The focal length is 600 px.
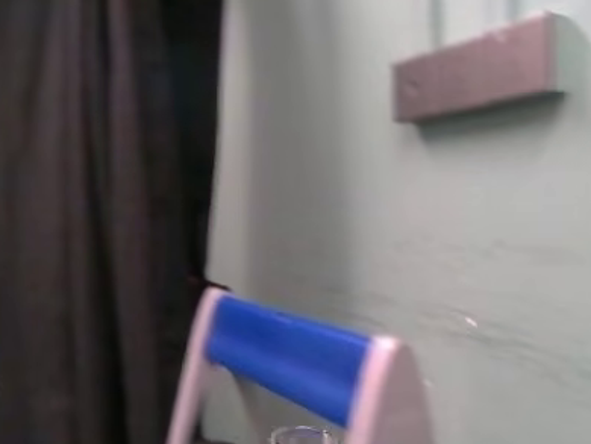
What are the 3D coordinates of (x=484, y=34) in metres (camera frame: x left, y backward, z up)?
(-0.233, -0.769, 0.232)

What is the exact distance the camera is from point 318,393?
1.527 ft

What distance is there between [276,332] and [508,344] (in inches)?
15.58

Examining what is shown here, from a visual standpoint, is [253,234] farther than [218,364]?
Yes

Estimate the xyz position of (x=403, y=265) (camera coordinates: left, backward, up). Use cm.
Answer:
(-17.1, -95.7, -7.1)

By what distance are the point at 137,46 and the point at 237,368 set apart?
25.65 inches

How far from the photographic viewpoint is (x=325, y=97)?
1.125 metres

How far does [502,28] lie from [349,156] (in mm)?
377

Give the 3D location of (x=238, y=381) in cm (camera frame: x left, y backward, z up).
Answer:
(6.4, -65.9, -18.0)

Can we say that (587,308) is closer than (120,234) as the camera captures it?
Yes

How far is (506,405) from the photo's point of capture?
79.4cm

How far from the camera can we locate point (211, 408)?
1.536 meters

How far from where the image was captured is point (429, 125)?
2.960 ft

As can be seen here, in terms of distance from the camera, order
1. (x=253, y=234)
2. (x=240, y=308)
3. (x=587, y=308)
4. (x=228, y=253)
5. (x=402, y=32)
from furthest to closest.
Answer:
1. (x=228, y=253)
2. (x=253, y=234)
3. (x=402, y=32)
4. (x=587, y=308)
5. (x=240, y=308)

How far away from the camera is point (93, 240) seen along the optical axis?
1.093 meters

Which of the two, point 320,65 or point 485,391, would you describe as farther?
point 320,65

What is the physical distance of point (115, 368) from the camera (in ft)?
3.609

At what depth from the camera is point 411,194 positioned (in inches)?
36.99

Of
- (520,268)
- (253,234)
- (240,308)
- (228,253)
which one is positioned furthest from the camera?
(228,253)

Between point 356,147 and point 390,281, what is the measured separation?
23.9 cm

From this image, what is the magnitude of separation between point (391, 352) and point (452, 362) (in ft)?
1.657

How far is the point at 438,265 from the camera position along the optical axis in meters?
0.893

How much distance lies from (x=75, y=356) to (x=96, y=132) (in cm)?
42.8
